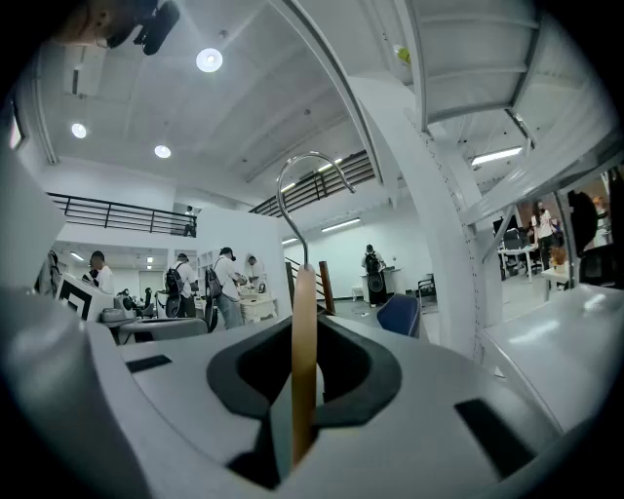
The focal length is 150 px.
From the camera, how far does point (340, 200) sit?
340.2 centimetres

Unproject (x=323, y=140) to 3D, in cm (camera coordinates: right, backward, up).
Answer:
(48.4, -520.8, 424.2)

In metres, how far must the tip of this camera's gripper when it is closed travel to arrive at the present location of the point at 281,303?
2.288

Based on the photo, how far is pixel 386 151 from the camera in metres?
1.595

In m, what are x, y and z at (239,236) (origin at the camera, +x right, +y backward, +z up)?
(-1.466, -2.823, 0.189)

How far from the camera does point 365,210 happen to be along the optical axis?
166.99 inches

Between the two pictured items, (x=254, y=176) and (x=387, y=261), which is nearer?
(x=387, y=261)

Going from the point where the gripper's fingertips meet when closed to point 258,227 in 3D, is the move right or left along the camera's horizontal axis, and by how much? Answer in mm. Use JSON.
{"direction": "left", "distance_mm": 927}

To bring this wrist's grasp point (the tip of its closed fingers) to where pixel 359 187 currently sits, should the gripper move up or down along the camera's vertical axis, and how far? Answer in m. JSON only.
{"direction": "up", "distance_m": 1.377}

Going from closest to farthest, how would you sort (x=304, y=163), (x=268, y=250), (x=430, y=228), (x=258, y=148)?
(x=430, y=228) → (x=268, y=250) → (x=258, y=148) → (x=304, y=163)

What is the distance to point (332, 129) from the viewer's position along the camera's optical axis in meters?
4.670

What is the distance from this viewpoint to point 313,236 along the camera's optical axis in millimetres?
5167

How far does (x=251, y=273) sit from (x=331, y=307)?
195.2 cm

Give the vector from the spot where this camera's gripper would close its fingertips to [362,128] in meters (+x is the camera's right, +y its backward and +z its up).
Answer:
(0.638, -1.378, 1.510)

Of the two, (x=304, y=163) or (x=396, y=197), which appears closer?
(x=396, y=197)

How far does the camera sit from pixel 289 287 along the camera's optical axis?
2233 millimetres

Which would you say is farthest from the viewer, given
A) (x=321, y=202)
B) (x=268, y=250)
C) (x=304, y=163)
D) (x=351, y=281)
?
(x=304, y=163)

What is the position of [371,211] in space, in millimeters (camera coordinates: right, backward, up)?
(1812, -4150, 1006)

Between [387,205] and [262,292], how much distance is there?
12.945 ft

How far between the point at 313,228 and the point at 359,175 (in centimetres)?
245.9

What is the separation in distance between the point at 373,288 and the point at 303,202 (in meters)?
2.986

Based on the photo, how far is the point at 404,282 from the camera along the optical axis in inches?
129.31

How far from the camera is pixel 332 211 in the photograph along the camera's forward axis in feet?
11.629

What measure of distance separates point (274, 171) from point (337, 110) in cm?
391.6

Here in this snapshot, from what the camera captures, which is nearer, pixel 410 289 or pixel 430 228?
pixel 430 228

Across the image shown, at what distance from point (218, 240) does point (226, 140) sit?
13.552ft

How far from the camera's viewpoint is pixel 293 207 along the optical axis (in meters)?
4.248
